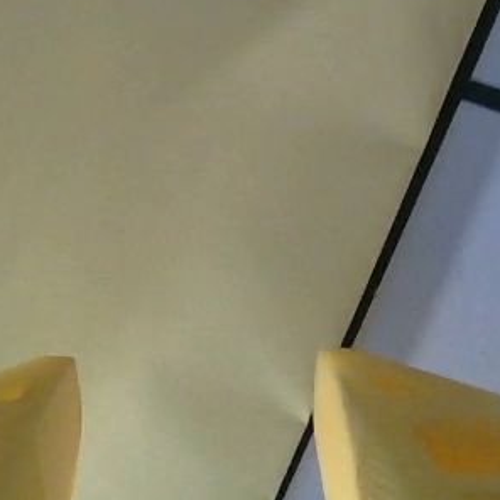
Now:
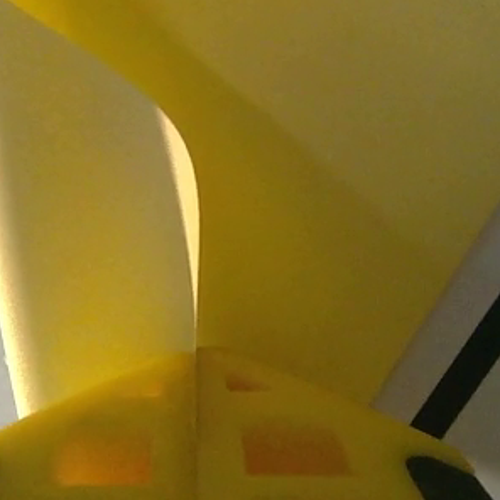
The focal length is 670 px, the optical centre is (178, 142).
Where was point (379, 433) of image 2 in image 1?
on the gripper
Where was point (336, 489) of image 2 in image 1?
on the gripper
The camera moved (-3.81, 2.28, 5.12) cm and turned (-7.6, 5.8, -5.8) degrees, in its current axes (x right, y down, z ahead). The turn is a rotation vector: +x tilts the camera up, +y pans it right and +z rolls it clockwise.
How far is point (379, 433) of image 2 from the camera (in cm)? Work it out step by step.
In image 1: it moves with the camera, so can't triangulate
Depth by eye ≈ 6.7 cm
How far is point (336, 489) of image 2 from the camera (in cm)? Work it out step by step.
In image 1: it moves with the camera, so can't triangulate
Depth by eye ≈ 5.8 cm
